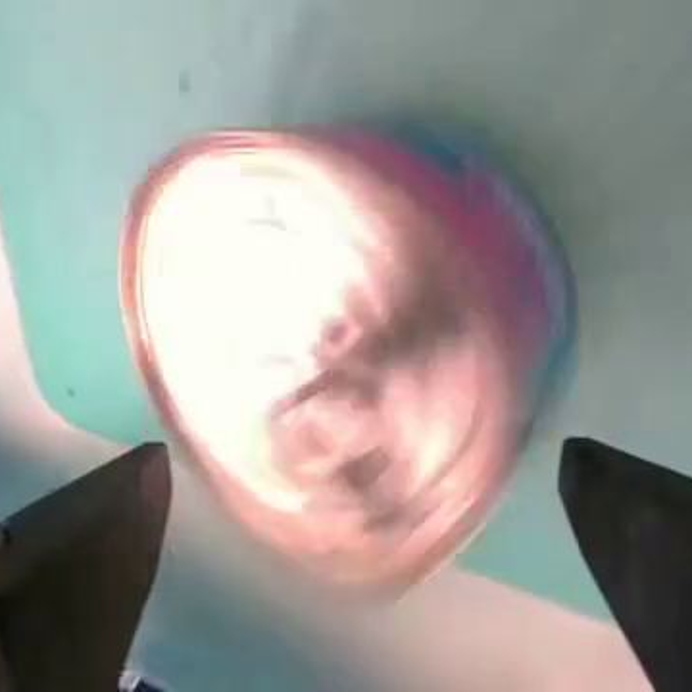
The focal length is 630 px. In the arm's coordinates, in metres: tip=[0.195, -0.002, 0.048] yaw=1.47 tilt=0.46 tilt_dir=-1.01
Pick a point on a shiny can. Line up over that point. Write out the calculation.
Shiny can: pixel (350, 346)
Going straight down, the gripper lands at: (393, 395)
Error right in the picture ≈ -0.009 m
Error up in the picture ≈ 0.009 m
Picture right, in the arm's axes = (cos(yaw), sin(yaw)) = (cos(1.47), sin(1.47)) = (0.101, 0.995)
Picture up, in the arm's axes = (-sin(yaw), cos(yaw)) = (-0.995, 0.101)
Move = error right · picture right + error up · picture up = -0.009 · (0.101, 0.995) + 0.009 · (-0.995, 0.101) = (-0.010, -0.008) m
Goal = tip + move = (0.195, -0.002) + (-0.010, -0.008) = (0.185, -0.010) m
Length of the move = √((-0.010)² + (-0.008)²) = 0.013 m
Lined up to begin with (within 0.02 m)? 0.013 < 0.02, so yes
